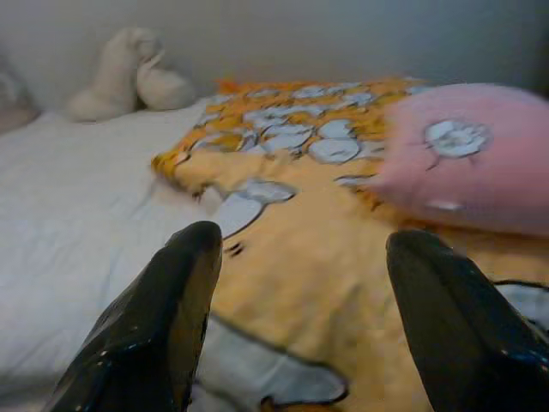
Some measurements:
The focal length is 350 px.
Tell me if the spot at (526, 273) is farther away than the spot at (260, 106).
no
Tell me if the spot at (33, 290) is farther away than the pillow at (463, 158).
yes
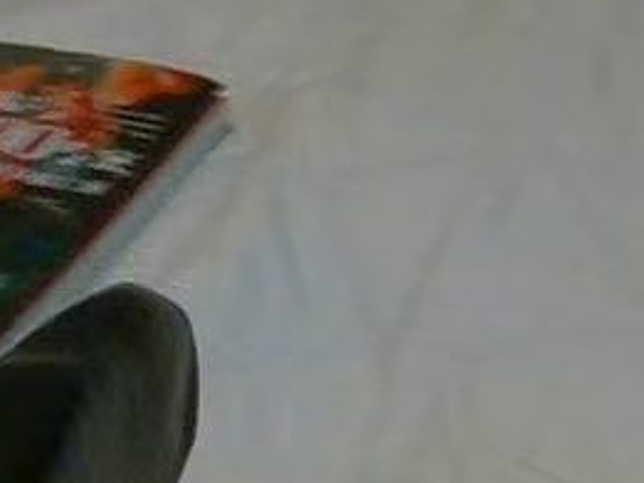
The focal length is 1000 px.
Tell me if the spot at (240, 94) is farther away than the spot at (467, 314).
yes
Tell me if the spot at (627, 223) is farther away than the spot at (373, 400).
yes
